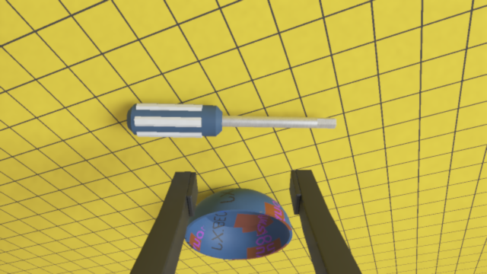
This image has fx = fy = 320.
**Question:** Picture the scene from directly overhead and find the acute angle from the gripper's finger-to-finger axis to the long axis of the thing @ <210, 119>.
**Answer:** 3 deg

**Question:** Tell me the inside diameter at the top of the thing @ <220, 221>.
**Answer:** 7.2 centimeters

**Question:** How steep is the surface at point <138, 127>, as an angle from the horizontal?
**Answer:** 6 deg

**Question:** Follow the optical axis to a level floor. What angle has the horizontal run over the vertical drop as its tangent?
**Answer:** 47 deg

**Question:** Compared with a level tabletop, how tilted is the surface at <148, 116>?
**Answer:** 68 deg

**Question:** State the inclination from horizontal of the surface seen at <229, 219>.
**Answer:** 0 deg

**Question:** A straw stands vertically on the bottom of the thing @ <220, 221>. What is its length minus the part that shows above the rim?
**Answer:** 2.2 centimeters

